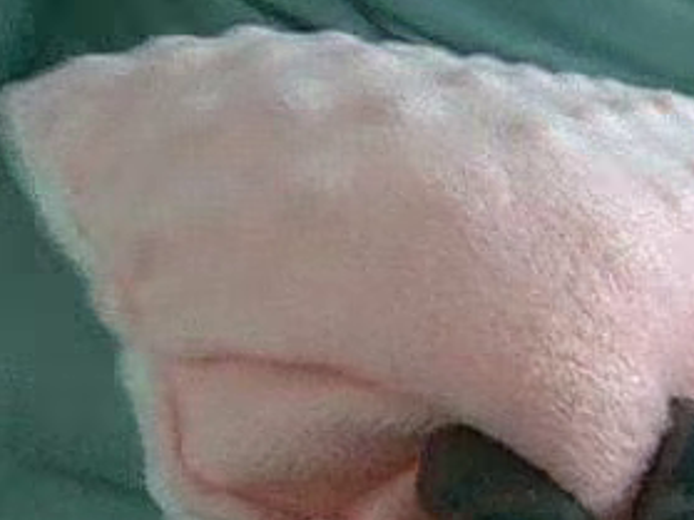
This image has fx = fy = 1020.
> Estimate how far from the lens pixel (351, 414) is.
10.7 centimetres
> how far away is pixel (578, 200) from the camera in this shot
10.1 centimetres
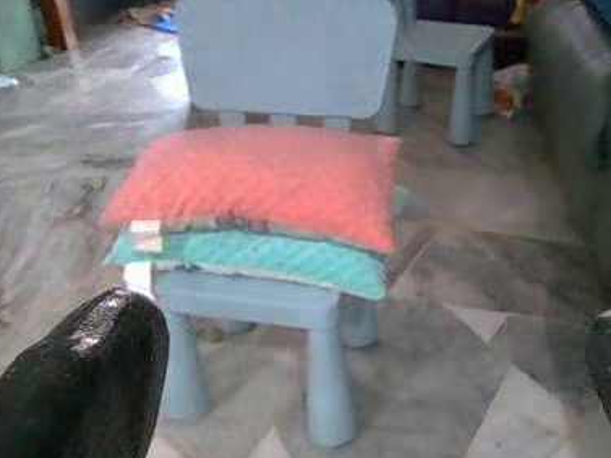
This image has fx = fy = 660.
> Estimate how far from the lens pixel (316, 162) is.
100.1 centimetres
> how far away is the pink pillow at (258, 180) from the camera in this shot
97.6 centimetres
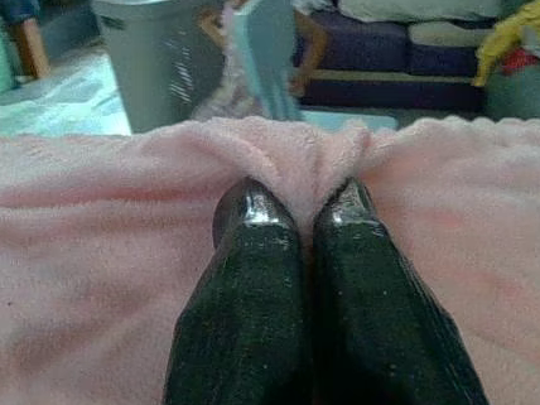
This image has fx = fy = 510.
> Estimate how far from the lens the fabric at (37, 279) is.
10.1 centimetres
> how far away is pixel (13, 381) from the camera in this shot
8.8 centimetres
